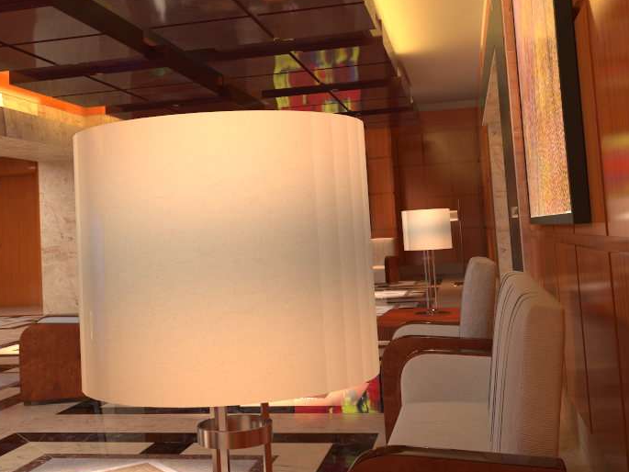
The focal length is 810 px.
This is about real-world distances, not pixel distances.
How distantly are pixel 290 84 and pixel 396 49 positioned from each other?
116 inches

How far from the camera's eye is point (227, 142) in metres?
0.77

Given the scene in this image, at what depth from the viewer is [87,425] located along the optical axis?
17.3 feet

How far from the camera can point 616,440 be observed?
2776mm

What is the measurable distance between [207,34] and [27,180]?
9.42 metres

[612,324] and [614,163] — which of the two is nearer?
[614,163]

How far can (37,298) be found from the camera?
644 inches

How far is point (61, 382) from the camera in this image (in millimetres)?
6010

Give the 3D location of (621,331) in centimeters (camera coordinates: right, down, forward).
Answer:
(91, 28, 250)

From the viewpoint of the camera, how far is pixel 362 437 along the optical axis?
4673 mm

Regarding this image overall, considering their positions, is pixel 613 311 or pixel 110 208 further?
pixel 613 311

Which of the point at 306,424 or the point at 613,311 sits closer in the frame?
the point at 613,311

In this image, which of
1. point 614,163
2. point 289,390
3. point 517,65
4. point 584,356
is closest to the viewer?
point 289,390

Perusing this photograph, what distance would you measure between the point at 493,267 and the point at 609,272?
1.63 meters

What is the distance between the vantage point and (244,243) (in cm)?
78

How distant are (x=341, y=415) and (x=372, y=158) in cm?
1327

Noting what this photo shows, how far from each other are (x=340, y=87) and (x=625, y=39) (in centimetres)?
1041

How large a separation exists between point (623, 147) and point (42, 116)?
1198 centimetres

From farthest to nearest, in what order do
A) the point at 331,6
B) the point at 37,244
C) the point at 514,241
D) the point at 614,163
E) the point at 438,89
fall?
1. the point at 438,89
2. the point at 37,244
3. the point at 331,6
4. the point at 514,241
5. the point at 614,163

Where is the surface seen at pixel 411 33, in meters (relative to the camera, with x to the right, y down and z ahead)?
(1.53, -3.17, 12.64)

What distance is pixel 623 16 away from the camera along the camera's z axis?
2052 millimetres

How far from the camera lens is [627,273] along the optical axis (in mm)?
2322

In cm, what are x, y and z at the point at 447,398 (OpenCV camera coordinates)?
(59, 72, 373)
